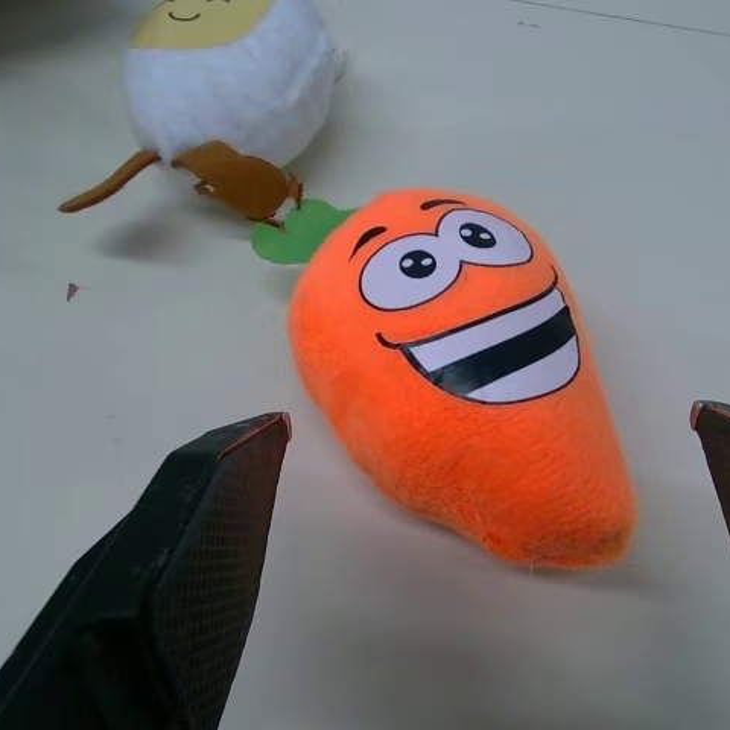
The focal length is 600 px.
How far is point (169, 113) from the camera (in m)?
0.17
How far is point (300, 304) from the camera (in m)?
0.14
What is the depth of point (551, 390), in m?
0.12
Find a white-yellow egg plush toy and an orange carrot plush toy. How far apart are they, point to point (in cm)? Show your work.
White-yellow egg plush toy: at (228, 76), depth ~ 17.2 cm
Orange carrot plush toy: at (441, 350), depth ~ 11.9 cm
Gap in the image plane ~ 10.2 cm
Depth gap = 17.2 - 11.9 = 5.3 cm
Total distance = sqrt(gap in the image plane**2 + depth gap**2) = sqrt(10.2**2 + 5.3**2) = 11.5 cm
